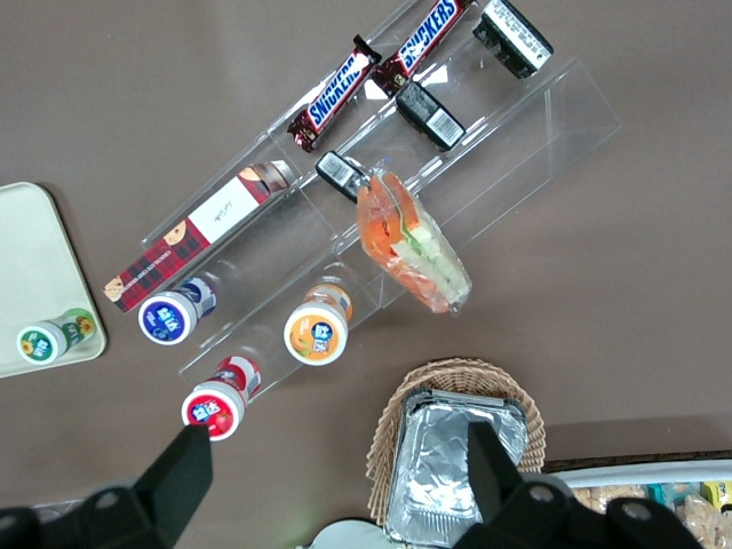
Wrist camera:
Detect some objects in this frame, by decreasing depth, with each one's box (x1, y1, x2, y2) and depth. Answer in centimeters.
- white tray: [0, 182, 106, 377]; 63.5 cm
- foil container: [384, 389, 528, 548]; 62.2 cm
- packaged food: [573, 485, 646, 514]; 61.4 cm
- wicker basket: [366, 358, 546, 525]; 60.6 cm
- packaged food: [646, 483, 700, 520]; 60.2 cm
- packaged food: [17, 308, 96, 365]; 56.7 cm
- clear plastic tray: [143, 0, 620, 395]; 54.7 cm
- chocolate bar: [287, 35, 382, 152]; 51.9 cm
- chocolate bar: [372, 0, 471, 97]; 50.2 cm
- packaged food: [104, 160, 295, 312]; 48.0 cm
- packaged food: [138, 278, 217, 345]; 45.3 cm
- chocolate bar: [316, 151, 369, 202]; 43.6 cm
- chocolate bar: [396, 81, 466, 151]; 41.7 cm
- packaged food: [181, 356, 262, 441]; 40.6 cm
- chocolate bar: [474, 0, 554, 79]; 39.7 cm
- packaged food: [284, 284, 353, 366]; 38.3 cm
- packaged food: [357, 173, 471, 313]; 34.0 cm

